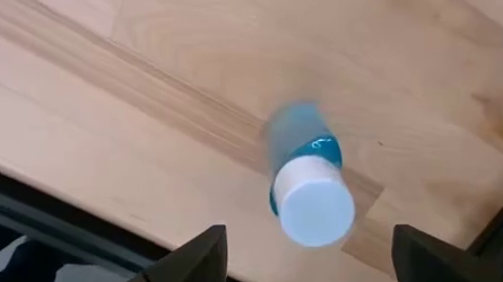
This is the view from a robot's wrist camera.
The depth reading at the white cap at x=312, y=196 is 104 millimetres.
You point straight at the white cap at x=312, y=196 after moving 1 millimetre left and 15 millimetres up.
